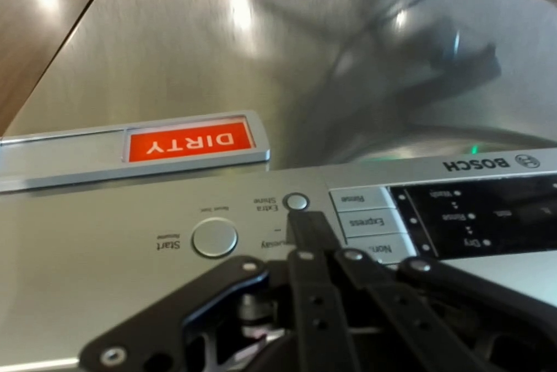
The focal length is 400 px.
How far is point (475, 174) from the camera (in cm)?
21.2
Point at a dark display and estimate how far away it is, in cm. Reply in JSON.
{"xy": [508, 216], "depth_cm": 19.3}
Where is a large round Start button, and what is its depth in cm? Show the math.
Location: (214, 238)
Edge pixels: (192, 237), (237, 237)
Size in pixels = 237 - 192 = 45 px
True size ≈ 2.1 cm
Depth = focal length · true size / size in pixels = 400 · 2.1 / 45 = 18.7 cm
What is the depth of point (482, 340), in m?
0.106
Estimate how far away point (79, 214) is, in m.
0.207
